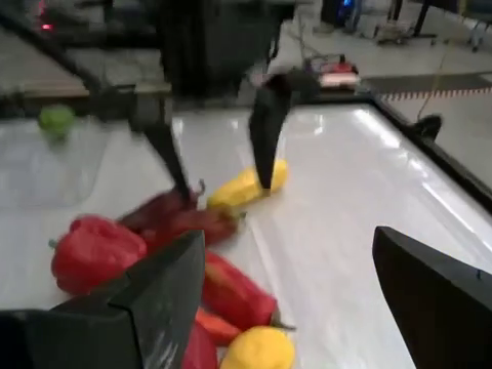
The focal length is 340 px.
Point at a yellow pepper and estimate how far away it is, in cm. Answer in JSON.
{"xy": [261, 350], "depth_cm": 24.9}
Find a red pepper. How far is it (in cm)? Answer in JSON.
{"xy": [100, 249], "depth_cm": 30.4}
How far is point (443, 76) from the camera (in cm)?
383.1
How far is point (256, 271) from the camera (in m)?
0.363
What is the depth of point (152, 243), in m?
0.360
